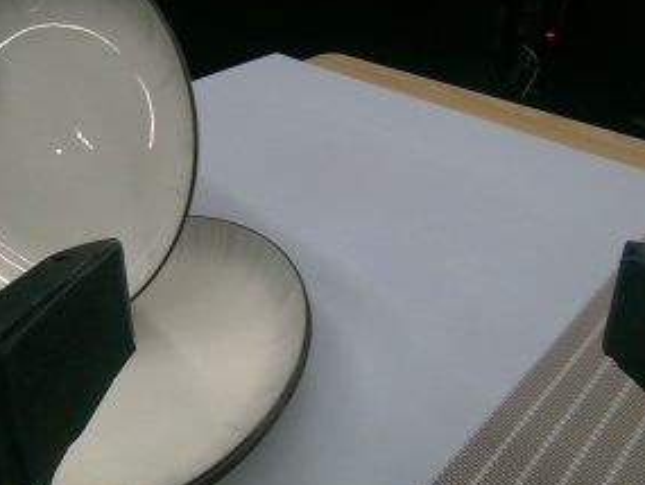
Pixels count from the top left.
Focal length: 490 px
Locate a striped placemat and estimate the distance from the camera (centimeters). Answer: (582, 427), 21.6 cm
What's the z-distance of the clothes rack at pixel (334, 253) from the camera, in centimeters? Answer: The camera can't see the clothes rack from here.
